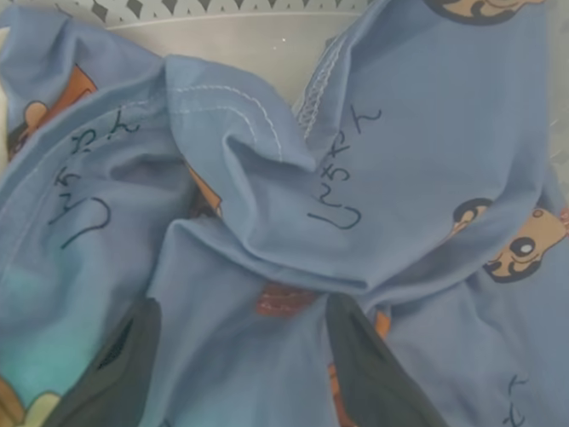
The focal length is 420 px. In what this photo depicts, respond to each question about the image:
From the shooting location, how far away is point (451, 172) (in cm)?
13.4

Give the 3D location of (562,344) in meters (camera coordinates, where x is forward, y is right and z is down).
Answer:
(0.145, 0.093, 0.044)

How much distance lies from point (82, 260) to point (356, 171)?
8.2 centimetres

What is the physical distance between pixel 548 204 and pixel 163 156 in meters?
0.131

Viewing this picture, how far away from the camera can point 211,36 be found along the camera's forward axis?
140 millimetres

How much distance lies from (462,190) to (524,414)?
0.248 feet

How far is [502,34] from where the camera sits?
0.131 metres

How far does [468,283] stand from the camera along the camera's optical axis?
0.144 metres

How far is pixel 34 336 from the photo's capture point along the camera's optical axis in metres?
0.102

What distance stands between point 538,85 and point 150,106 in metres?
0.118

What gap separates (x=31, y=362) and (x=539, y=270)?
160 mm

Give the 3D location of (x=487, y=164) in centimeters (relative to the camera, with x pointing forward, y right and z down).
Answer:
(13.4, 6.2, -1.5)

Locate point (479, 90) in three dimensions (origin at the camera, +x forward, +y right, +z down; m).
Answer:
(0.135, 0.059, -0.038)

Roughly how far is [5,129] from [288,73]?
92mm

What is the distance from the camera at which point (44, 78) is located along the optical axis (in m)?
0.124

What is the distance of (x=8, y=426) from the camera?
98 millimetres

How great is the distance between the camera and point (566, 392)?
0.142m

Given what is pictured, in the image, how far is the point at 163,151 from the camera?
125mm
